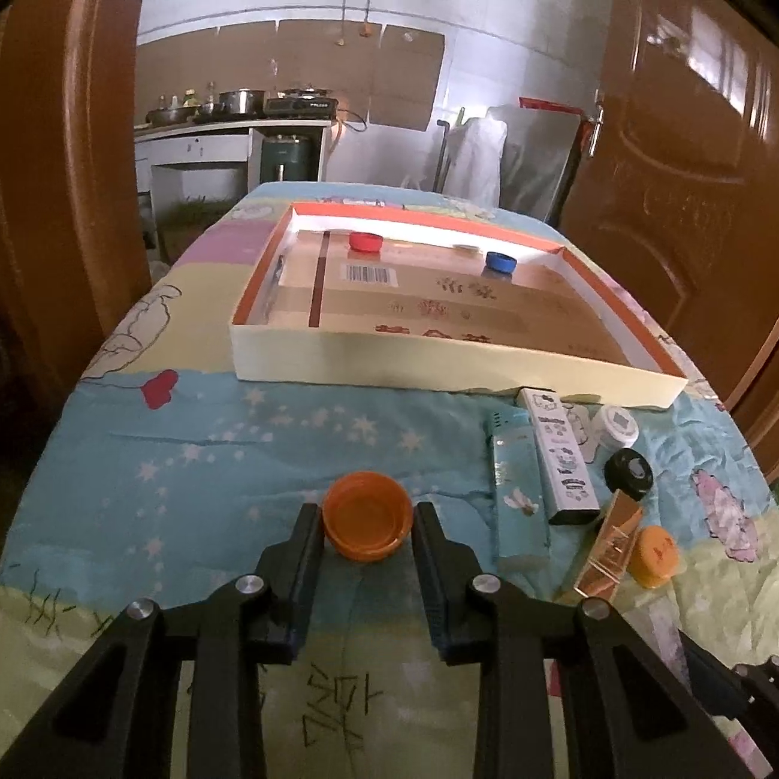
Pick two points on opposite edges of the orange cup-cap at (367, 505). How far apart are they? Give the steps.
True span ≈ 3.0 cm
Edge pixels: (367, 471), (367, 561)
Apparent span = 561 − 471 = 90 px
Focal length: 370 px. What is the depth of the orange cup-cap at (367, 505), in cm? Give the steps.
Distance from the camera = focal length × true span ÷ apparent span = 370 × 3.0 ÷ 90 = 12.3 cm
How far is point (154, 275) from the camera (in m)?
1.006
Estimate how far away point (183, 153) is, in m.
1.168
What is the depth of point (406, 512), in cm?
11.8
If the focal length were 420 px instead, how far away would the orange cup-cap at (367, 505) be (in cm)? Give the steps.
Distance from the camera = focal length × true span ÷ apparent span = 420 × 3.0 ÷ 90 = 14.0 cm
